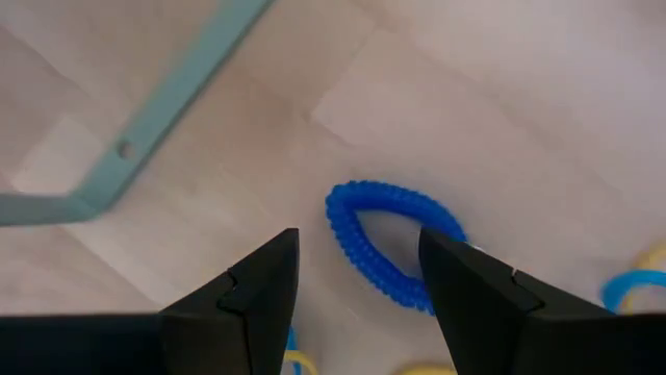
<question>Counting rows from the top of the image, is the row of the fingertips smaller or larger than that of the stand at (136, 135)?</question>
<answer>Larger</answer>
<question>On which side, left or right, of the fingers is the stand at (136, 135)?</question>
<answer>Left</answer>
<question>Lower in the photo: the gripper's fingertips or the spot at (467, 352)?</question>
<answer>The spot at (467, 352)</answer>
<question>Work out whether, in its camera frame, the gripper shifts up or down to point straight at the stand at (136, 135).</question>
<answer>Up</answer>
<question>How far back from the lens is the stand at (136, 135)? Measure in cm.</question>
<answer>Roughly 13.2 cm</answer>
